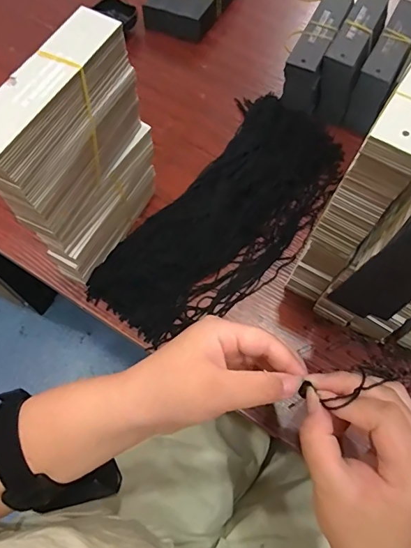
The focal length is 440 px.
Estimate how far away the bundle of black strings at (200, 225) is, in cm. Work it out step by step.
Opposite edges: (315, 120), (137, 332)
Actual span ~ 28.2 cm
Span in pixels = sqrt((315 - 137)**2 + (332 - 120)**2) = 277 px
Depth = focal length * actual span / span in pixels = 440 * 28.2 / 277 = 44.8 cm
